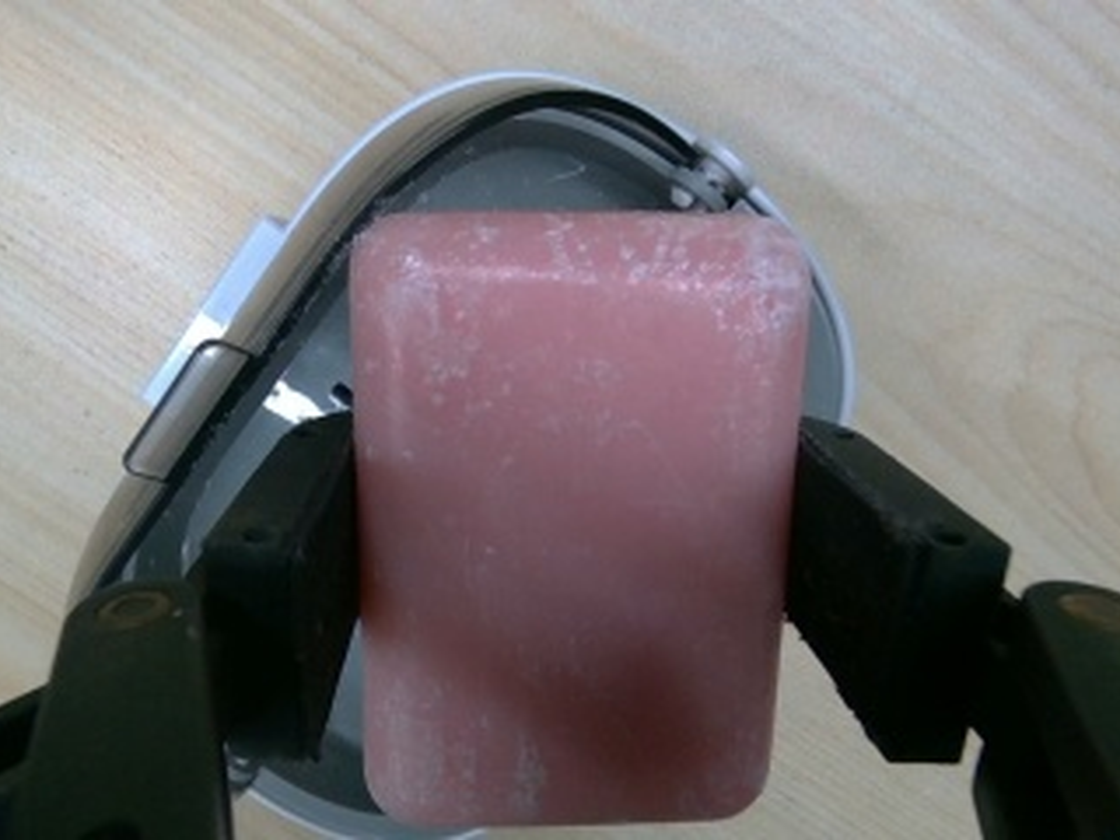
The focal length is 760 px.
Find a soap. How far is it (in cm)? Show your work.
Position in the image: (579, 341)
Opposite edges: (362, 519), (785, 519)
Apparent span = 785 - 362 = 423 px
Real span ≈ 4.7 cm
Distance from the camera = focal length · real span / apparent span = 760 · 4.7 / 423 = 8.4 cm
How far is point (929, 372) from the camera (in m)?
0.156
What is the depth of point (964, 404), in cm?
15.7
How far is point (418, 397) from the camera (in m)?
0.079
